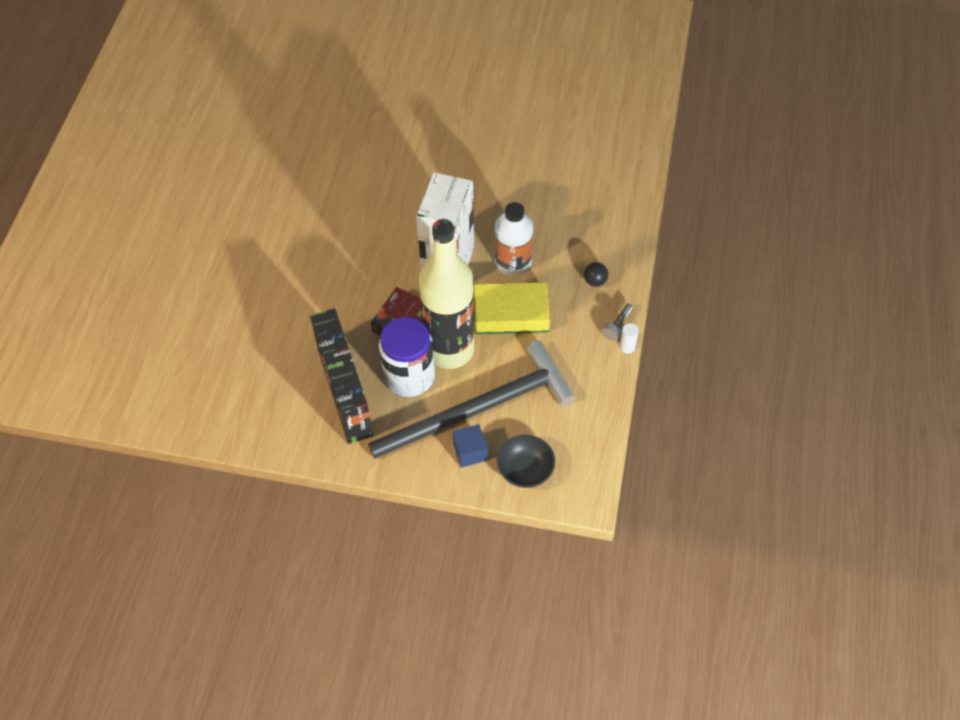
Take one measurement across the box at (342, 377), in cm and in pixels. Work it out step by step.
Physical size ≈ 19.8 cm
Endpoints: (321, 312), (362, 439)
Apparent size = √((362 − 321)² + (439 − 312)²) = 133 px
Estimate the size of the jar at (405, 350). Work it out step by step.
Physical size ≈ 12.3 cm
Endpoints: (401, 317), (412, 395)
Apparent size = √((412 − 401)² + (395 − 317)²) = 79 px
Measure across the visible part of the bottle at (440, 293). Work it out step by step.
Physical size ≈ 7.3 cm
Endpoints: (420, 294), (472, 293)
Apparent size = √((472 − 420)² + (294 − 293)²) = 52 px
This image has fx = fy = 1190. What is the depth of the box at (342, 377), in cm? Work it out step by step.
Distance = focal length × physical size ÷ apparent size = 1190 × 19.8 ÷ 133 = 177.2 cm
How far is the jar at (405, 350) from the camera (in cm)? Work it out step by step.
Distance = focal length × physical size ÷ apparent size = 1190 × 12.3 ÷ 79 = 185.3 cm
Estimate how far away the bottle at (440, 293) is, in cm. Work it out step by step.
Distance = focal length × physical size ÷ apparent size = 1190 × 7.3 ÷ 52 = 167.1 cm
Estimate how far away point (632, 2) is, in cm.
224.7
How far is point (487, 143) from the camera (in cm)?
206.5
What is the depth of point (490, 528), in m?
2.57
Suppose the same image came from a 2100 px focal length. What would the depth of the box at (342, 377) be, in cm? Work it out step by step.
Distance = focal length × physical size ÷ apparent size = 2100 × 19.8 ÷ 133 = 312.6 cm
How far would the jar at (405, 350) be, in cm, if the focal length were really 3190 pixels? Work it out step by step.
Distance = focal length × physical size ÷ apparent size = 3190 × 12.3 ÷ 79 = 496.7 cm
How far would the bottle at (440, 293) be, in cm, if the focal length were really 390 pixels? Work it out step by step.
Distance = focal length × physical size ÷ apparent size = 390 × 7.3 ÷ 52 = 54.8 cm
